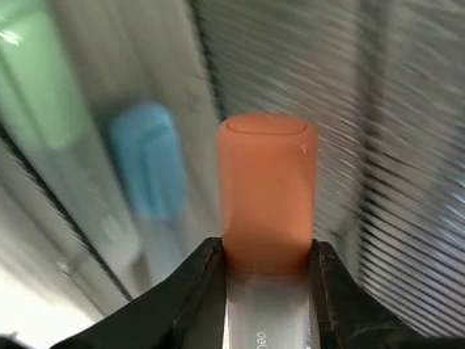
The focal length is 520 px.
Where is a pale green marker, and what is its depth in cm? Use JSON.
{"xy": [1, 25], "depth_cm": 13.4}
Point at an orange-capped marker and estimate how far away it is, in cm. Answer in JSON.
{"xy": [266, 150], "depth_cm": 11.6}
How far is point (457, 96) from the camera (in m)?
0.086
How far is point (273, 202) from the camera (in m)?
0.122
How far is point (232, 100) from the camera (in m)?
0.141
